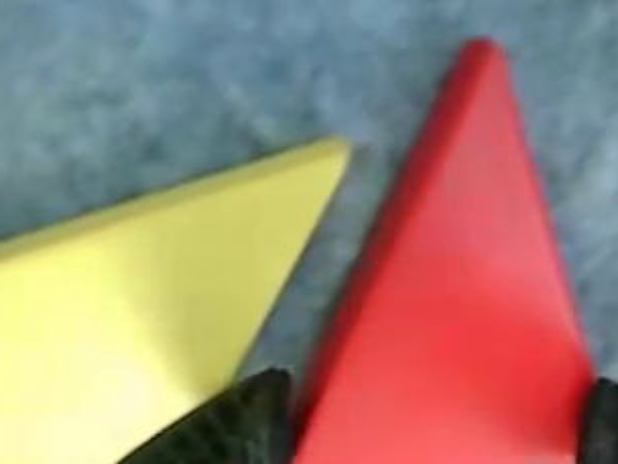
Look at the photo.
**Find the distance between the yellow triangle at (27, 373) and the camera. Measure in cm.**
12.0 centimetres.

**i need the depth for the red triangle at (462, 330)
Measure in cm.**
11.4 centimetres.

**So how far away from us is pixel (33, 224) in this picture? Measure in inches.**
4.6 inches.

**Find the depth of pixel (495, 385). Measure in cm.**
11.7 centimetres.

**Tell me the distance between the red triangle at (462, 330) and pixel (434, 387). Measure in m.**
0.009 metres.

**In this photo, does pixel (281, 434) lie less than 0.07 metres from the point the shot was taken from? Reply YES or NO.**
NO.

